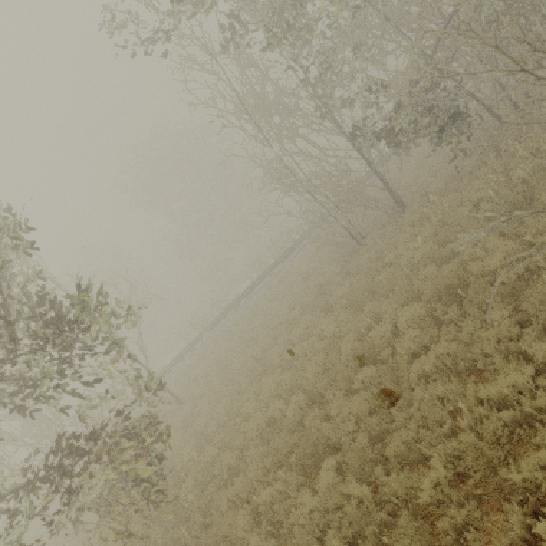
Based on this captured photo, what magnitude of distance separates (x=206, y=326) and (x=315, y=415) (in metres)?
23.9

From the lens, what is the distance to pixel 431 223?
43.1ft

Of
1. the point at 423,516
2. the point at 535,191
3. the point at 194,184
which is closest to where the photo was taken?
the point at 423,516

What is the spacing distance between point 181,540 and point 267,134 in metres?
13.3

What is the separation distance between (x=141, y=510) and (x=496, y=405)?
703cm

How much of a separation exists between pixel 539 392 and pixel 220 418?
10.4 metres

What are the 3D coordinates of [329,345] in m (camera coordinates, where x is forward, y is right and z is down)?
(11.68, 1.42, 1.89)

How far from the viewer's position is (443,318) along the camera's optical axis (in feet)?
29.5

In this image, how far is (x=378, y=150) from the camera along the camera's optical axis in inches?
678

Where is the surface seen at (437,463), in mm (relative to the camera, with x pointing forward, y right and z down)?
(5564, 2003, 2346)

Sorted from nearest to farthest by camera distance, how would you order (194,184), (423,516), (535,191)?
(423,516), (535,191), (194,184)

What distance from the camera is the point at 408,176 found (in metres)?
21.3

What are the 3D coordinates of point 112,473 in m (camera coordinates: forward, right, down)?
(7.48, -2.78, 3.49)

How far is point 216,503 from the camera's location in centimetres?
909

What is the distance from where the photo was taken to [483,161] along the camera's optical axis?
15.0 metres

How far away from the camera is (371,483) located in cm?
700

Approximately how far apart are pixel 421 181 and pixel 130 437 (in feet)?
45.8

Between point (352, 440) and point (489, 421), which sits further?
point (352, 440)

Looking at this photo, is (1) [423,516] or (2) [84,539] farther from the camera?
(2) [84,539]

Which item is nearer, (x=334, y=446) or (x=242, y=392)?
(x=334, y=446)
